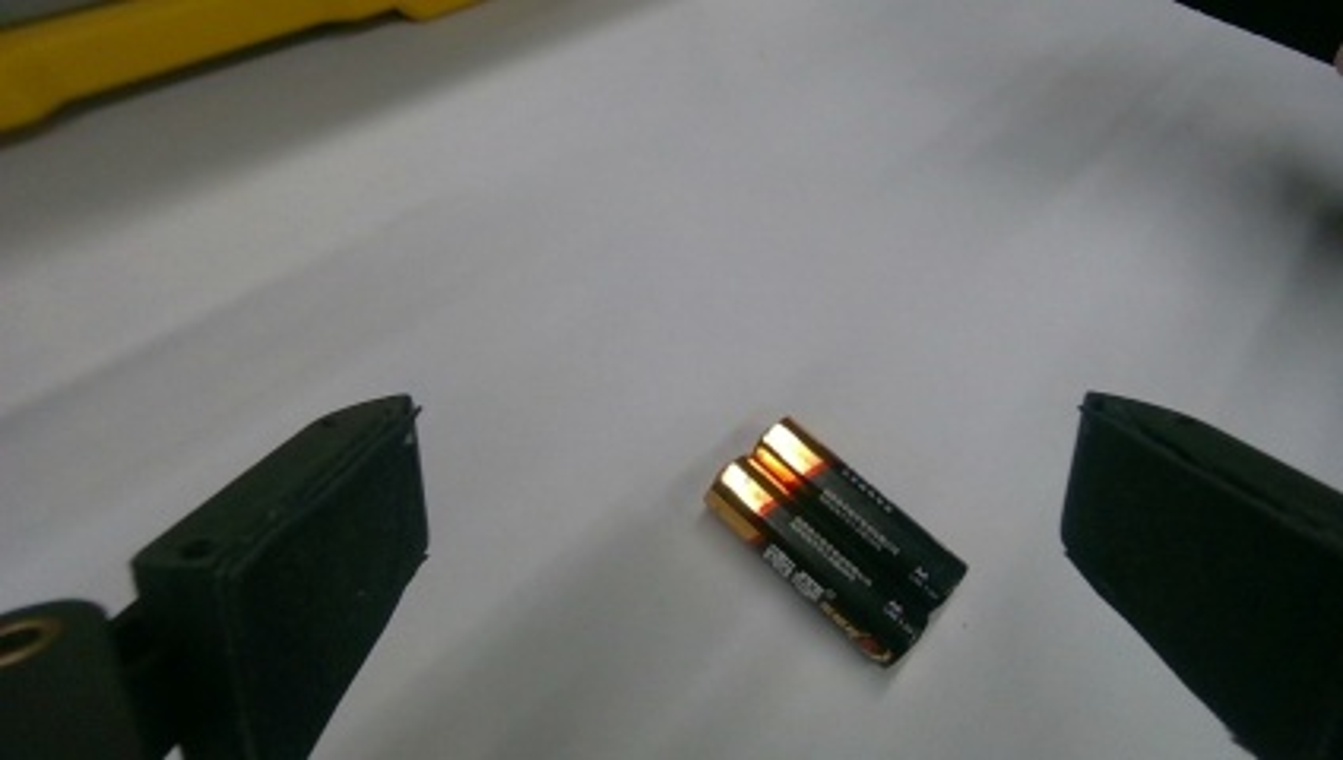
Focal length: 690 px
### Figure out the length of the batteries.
5.0 centimetres.

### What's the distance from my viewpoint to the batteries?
14.2 centimetres.

